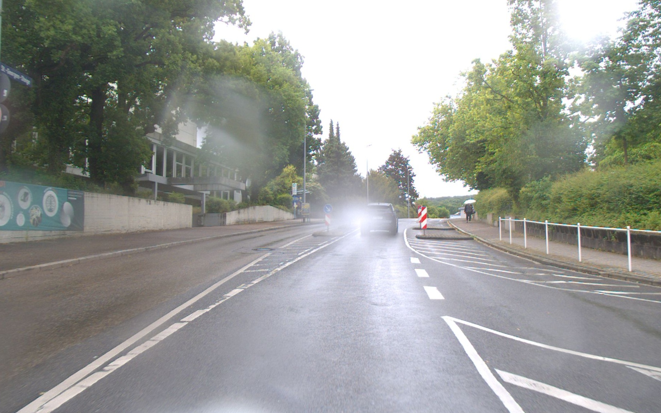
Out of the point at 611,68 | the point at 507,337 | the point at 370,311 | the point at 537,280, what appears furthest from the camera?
the point at 611,68

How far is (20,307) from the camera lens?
844cm

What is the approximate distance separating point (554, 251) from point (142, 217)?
58.0 feet

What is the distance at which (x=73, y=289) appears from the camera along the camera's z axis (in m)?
10.1

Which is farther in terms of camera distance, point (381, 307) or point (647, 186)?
point (647, 186)

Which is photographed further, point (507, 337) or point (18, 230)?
point (18, 230)

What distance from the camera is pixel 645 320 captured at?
27.0 feet

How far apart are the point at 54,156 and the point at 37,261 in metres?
10.4

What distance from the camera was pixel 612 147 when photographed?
22471 mm

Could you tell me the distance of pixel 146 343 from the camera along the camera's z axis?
6.41 metres

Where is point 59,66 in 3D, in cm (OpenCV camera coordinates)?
(-827, -406, 1792)

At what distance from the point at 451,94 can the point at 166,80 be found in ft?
115

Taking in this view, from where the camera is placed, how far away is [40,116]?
19253mm

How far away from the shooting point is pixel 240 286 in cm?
1086

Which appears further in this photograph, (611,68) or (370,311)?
(611,68)

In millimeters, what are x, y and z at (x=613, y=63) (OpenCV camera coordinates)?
(9537, -4595, 19828)

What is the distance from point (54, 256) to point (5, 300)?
621 cm

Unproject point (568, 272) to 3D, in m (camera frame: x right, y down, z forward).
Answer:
(5.70, 1.51, 14.13)

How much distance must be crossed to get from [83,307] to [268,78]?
136 ft

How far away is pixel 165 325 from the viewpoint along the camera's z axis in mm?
7272

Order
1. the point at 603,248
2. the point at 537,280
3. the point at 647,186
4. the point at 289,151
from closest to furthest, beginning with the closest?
1. the point at 537,280
2. the point at 647,186
3. the point at 603,248
4. the point at 289,151

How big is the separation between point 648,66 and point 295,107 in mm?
25711

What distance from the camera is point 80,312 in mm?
8043
